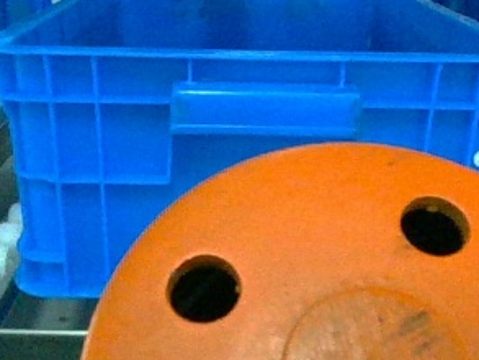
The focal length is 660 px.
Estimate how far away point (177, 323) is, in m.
0.074
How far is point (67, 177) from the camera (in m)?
0.385
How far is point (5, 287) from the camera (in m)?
0.463
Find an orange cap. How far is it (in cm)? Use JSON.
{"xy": [355, 352], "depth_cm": 7.0}
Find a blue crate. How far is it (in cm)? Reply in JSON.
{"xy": [129, 95], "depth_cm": 36.5}
